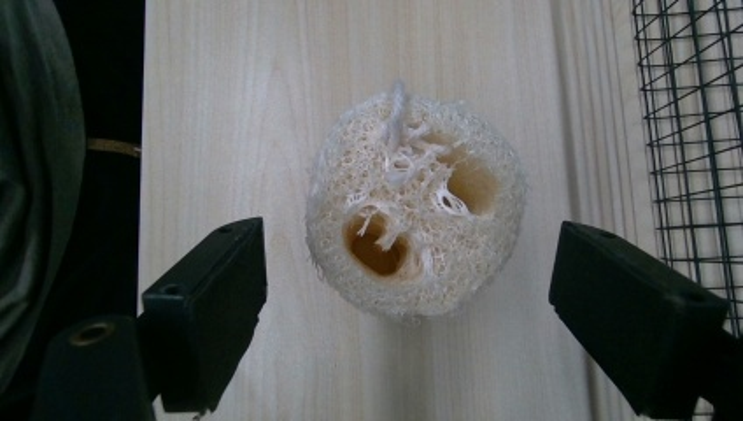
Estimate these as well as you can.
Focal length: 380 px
**Question:** Please work out how wide the loofah at <419, 185> is.
**Answer:** 2.2 inches

**Question:** please estimate depth for the loofah at <419, 185>
**Answer:** 3.9 inches

